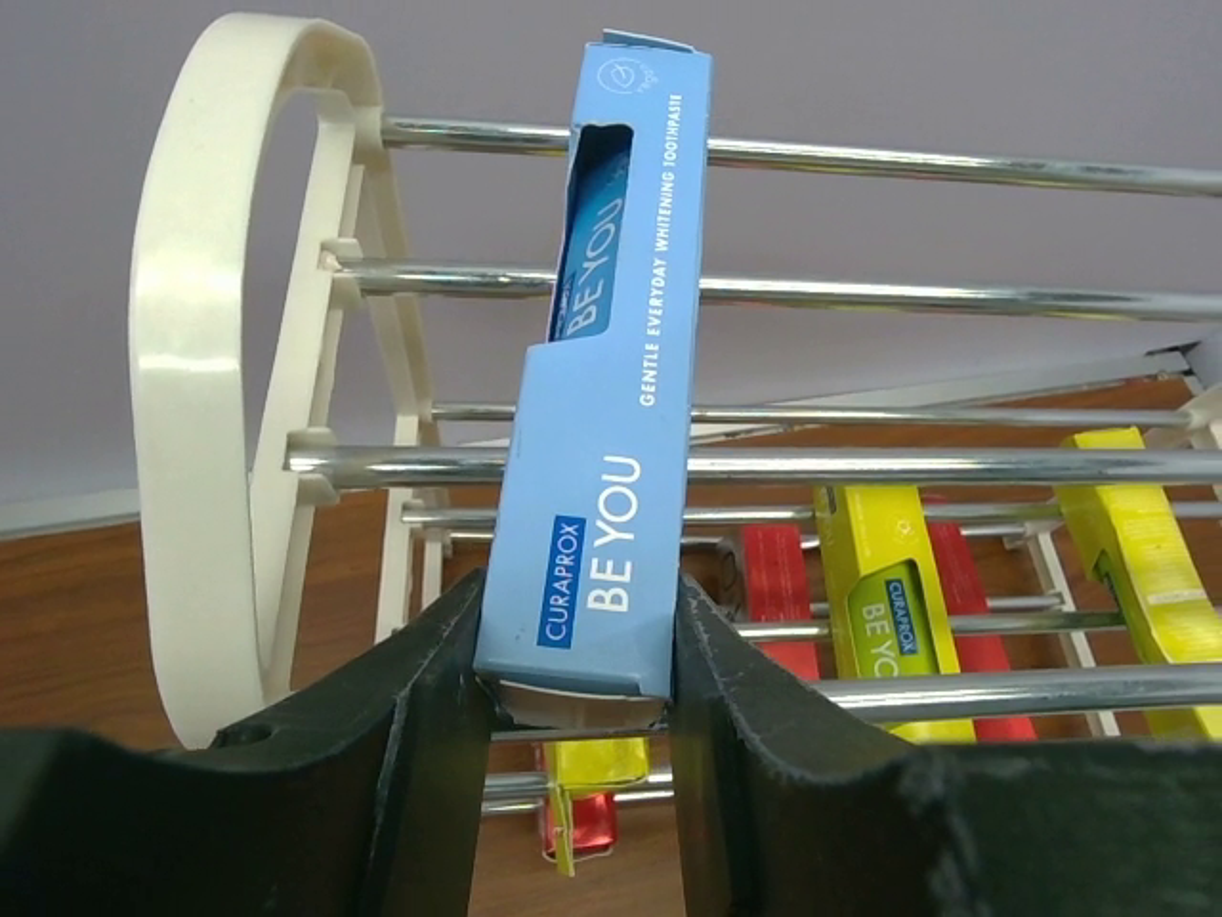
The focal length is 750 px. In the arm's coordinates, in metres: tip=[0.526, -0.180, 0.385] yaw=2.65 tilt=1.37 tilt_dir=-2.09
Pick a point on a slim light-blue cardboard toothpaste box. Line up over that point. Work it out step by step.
Slim light-blue cardboard toothpaste box: pixel (583, 568)
Where the gripper would land: (582, 587)
Error right in the picture ≈ -0.001 m
Error up in the picture ≈ -0.004 m
Picture right, in the arm's axes = (cos(yaw), sin(yaw)) = (cos(2.65), sin(2.65)) = (-0.882, 0.472)
Picture up, in the arm's axes = (-sin(yaw), cos(yaw)) = (-0.472, -0.882)
Move = error right × picture right + error up × picture up = -0.001 × (-0.882, 0.472) + (-0.004) × (-0.472, -0.882) = (0.003, 0.003) m
Target = tip + move = (0.526, -0.180) + (0.003, 0.003) = (0.529, -0.177) m
Length of the move = √(0.003² + 0.003²) = 0.004 m
Lined up before the move (within 0.02 m)? 0.004 < 0.02, so yes
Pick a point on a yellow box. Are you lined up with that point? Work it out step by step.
Yellow box: pixel (881, 572)
Where the gripper would land: (582, 587)
Error right in the picture ≈ 0.136 m
Error up in the picture ≈ 0.065 m
Picture right, in the arm's axes = (cos(yaw), sin(yaw)) = (cos(2.65), sin(2.65)) = (-0.882, 0.472)
Picture up, in the arm's axes = (-sin(yaw), cos(yaw)) = (-0.472, -0.882)
Move = error right × picture right + error up × picture up = 0.136 × (-0.882, 0.472) + 0.065 × (-0.472, -0.882) = (-0.151, 0.007) m
Target = tip + move = (0.526, -0.180) + (-0.151, 0.007) = (0.375, -0.173) m
Length of the move = √((-0.151)² + 0.007²) = 0.151 m
Lined up (within 0.02 m)? 0.151 ≥ 0.02, so no
